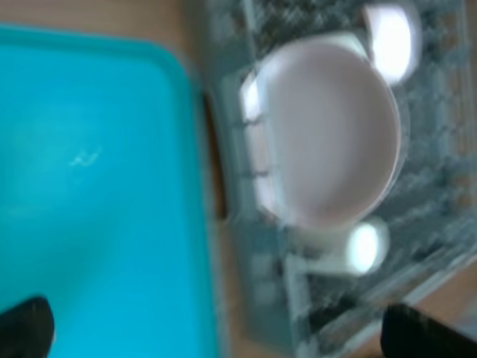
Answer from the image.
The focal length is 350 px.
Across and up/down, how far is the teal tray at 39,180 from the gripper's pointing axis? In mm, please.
Left: 160 millimetres; down: 54 millimetres.
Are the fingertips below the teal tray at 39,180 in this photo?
Yes.
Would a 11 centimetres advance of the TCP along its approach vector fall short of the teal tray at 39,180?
Yes.
